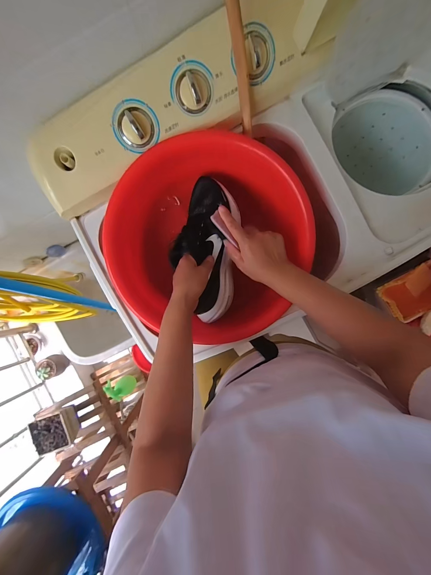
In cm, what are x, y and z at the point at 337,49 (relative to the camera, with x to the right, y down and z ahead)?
(19.6, -38.2, 39.5)

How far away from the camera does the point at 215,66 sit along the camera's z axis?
429 millimetres

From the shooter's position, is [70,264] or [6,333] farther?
[6,333]

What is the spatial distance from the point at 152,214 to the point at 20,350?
1.000 metres

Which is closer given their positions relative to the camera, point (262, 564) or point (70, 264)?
point (262, 564)

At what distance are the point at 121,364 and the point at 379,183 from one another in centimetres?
130.4

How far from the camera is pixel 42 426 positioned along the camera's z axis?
785 mm

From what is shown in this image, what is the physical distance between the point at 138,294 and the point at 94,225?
0.162 meters

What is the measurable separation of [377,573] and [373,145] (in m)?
0.841

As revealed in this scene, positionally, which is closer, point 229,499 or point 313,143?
point 229,499

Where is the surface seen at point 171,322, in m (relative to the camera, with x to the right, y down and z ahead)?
(-0.067, 0.053, 0.377)

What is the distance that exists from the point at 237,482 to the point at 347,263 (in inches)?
16.04

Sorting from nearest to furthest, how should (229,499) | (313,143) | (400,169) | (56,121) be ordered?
(229,499) < (56,121) < (313,143) < (400,169)

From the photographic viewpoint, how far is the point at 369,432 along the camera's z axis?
19.9 cm

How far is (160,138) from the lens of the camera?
42.7 cm

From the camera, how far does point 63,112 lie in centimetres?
39.8

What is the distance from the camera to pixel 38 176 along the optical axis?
41.8 centimetres

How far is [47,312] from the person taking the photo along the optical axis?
90.6 cm

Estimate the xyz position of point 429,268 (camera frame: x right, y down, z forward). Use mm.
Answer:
(425, -38, 487)

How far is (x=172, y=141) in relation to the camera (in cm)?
43.8

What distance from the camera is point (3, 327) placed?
115.3cm

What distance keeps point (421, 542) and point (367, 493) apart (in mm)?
32

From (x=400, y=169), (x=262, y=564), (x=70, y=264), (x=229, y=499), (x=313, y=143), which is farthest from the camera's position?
(x=70, y=264)
